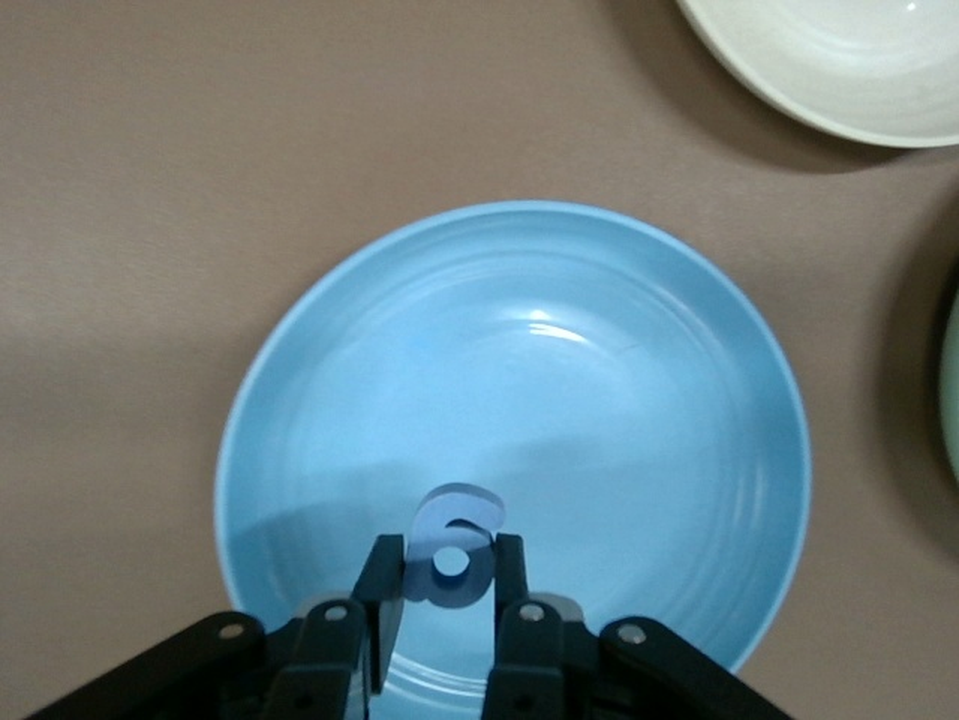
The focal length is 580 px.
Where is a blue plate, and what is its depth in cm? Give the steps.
Location: (550, 356)
Edges: (237, 399), (808, 449)
Size in pixels = √((808 − 237)² + (449 − 399)²) = 573 px
True size ≈ 18.6 cm
Distance = focal length × true size ÷ size in pixels = 580 × 18.6 ÷ 573 = 18.8 cm
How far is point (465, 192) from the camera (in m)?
0.200
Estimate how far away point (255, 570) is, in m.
0.186
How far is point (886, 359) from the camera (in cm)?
22.6
